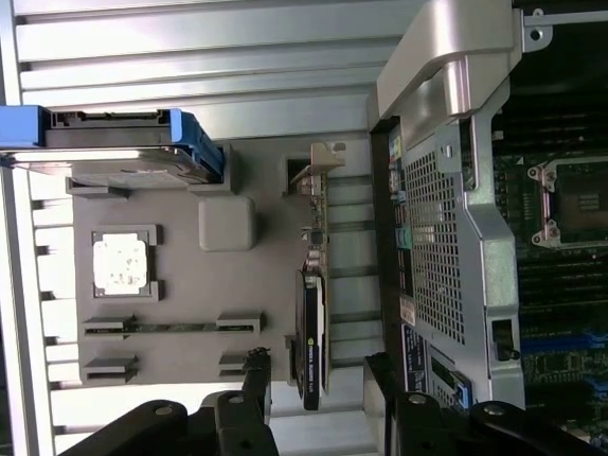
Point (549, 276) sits 35.0cm from the camera.
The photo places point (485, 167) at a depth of 21.5cm.
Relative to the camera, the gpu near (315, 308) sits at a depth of 27.0cm.
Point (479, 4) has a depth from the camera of 19.9cm.
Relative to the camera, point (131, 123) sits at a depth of 20.7cm.
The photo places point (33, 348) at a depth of 35.6cm.
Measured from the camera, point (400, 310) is 34.8cm away.
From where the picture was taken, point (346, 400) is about 36.4cm away.
